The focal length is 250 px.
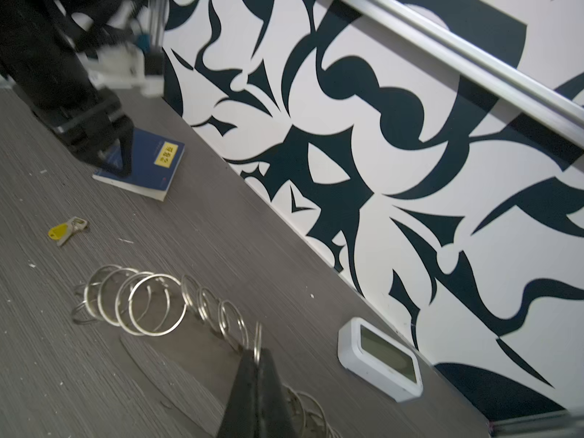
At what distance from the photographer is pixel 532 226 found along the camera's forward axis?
0.447 metres

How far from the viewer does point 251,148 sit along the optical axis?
64.6 centimetres

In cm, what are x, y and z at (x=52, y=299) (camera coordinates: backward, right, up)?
(-26.9, -30.4, -9.6)

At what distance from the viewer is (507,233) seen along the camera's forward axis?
0.465 m

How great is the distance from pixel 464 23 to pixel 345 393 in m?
0.553

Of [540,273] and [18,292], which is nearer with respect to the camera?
[18,292]

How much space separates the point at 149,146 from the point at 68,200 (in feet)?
0.680

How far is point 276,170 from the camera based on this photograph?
0.632 m

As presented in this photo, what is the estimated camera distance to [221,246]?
0.464m

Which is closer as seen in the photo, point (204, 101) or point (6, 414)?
point (6, 414)

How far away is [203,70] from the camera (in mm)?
637

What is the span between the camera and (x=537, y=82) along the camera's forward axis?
0.371 meters

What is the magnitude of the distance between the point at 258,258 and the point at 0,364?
0.371 m

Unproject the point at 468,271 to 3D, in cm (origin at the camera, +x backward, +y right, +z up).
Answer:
(-50.9, 32.2, -9.1)

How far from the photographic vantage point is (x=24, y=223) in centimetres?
30.2

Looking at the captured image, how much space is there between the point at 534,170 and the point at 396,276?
273 mm

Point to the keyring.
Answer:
(145, 303)

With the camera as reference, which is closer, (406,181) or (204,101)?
(406,181)
